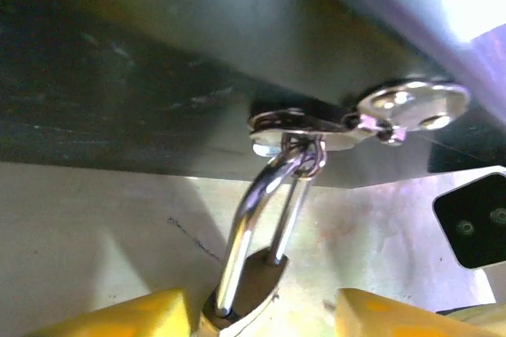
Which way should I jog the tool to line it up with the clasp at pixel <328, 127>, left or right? right
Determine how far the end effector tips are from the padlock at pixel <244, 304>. 0.8 centimeters
